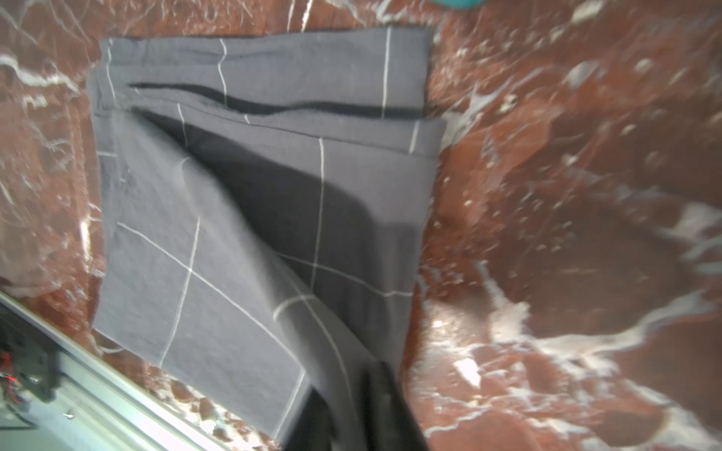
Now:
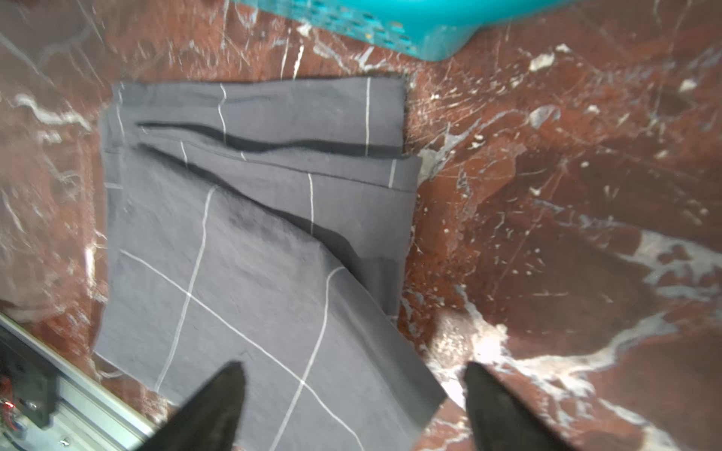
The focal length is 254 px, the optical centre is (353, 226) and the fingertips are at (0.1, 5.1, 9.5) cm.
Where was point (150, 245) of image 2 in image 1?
[149, 218]
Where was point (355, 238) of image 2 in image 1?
[370, 209]
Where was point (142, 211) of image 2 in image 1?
[141, 181]
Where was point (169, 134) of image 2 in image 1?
[165, 95]
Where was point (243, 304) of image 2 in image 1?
[246, 281]
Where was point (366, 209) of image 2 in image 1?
[382, 178]
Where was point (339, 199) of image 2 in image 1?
[352, 166]
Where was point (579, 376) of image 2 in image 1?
[604, 355]
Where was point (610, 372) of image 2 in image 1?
[638, 352]
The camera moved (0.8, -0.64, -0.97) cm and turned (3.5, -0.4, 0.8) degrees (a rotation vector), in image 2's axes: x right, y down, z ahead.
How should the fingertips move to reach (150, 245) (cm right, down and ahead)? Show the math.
Match in image 1: (149, 218)
Lens distortion: small, but non-square pixels can throw off triangulation
Depth by eye ≈ 18.1 cm
Right of the camera = (x - centre x) · depth / focal length = (150 - 353) · 18.1 / 254 = -14.5 cm
Down from the camera = (y - centre y) · depth / focal length = (245 - 226) · 18.1 / 254 = 1.4 cm
From the fingertips = (right, down, depth) - fingertips = (-14.5, 1.4, 18.1) - (0.1, 5.1, 9.5) = (-14.6, -3.7, 8.6) cm
Would the fingertips close on that exact spot? no
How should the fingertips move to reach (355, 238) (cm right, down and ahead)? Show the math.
Match in image 1: (370, 209)
Lens distortion: small
Without the rotation = (370, 209) rotated by (-3.5, 0.4, -0.8) degrees = (372, 224)
Parallax in x = 372 - 355 = 17 px
Pixels from centre = 372 - 353 = 19 px
Depth = (focal length · move right - pixels from centre · move ahead) / parallax = (254 · 0.8 - 19 · (-0.97)) / 17 = (203.2 - (-18.43)) / 17 = 221.63 / 17 = 13.0 cm
Right of the camera = (x - centre x) · depth / focal length = (355 - 353) · 13.0 / 254 = 0.1 cm
Down from the camera = (y - centre y) · depth / focal length = (238 - 226) · 13.0 / 254 = 0.6 cm
From the fingertips = (right, down, depth) - fingertips = (0.1, 0.6, 13.0) - (0.1, 5.1, 9.5) = (0.0, -4.5, 3.5) cm
Would the fingertips close on that exact spot? no
